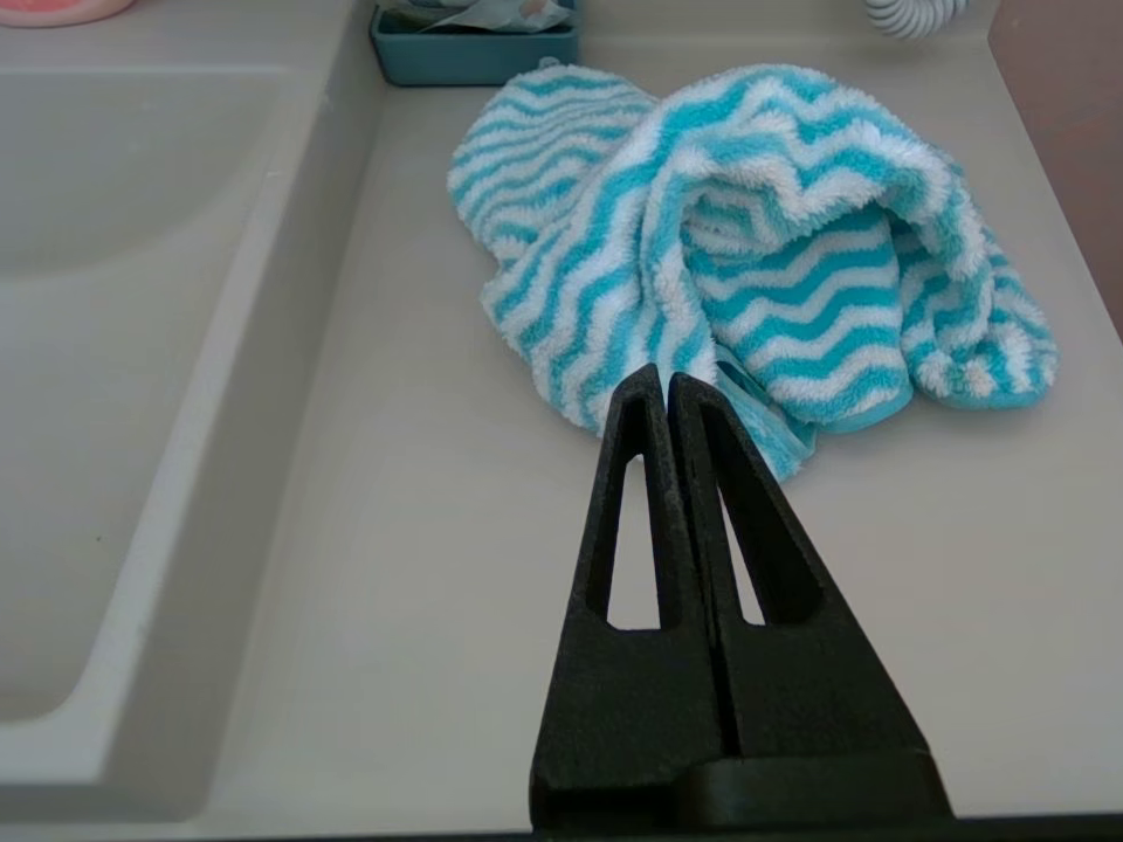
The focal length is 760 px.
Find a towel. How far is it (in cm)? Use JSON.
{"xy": [755, 234], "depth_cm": 27.0}
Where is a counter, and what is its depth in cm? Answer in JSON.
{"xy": [449, 528], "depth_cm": 29.7}
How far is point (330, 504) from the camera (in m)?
0.302
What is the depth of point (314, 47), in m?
0.356
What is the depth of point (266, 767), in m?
0.254
